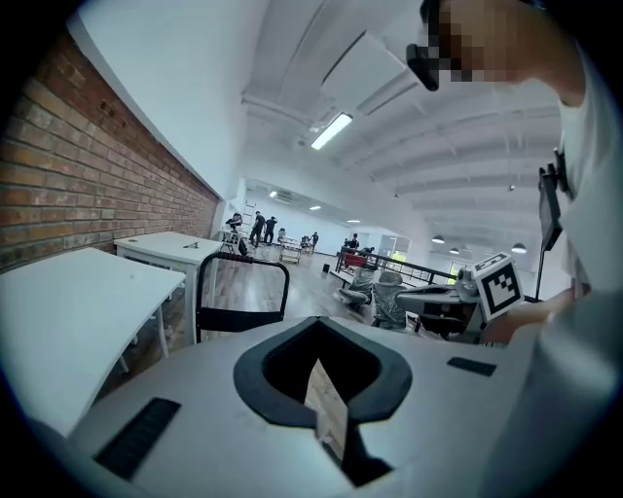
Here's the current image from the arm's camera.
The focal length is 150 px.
Which one's further back, point (348,184) or point (263,193)? Point (263,193)
depth of point (225,304)
A rough figure will do. Write numbers in words. Five feet
How much farther from the viewer is point (374,196) than point (277,275)? A rough figure will do. Write numbers in words. Five feet
Along the viewing direction, how far away is point (323,253)? A rough figure will do. Write numbers in words. Eighteen feet
how far between point (374,196) and point (305,193)
A rough figure will do. Write numbers in words. Eight feet
